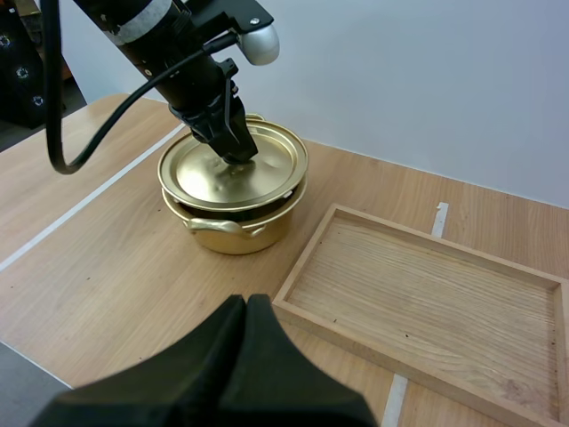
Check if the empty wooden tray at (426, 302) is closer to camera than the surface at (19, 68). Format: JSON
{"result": true}
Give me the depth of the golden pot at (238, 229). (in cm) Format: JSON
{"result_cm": 33.2}
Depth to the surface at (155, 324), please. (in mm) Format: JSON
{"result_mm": 346}
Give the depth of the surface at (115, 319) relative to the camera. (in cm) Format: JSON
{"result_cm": 34.9}
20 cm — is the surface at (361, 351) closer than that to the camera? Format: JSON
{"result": false}
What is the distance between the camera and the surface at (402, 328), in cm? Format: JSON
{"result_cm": 33.2}
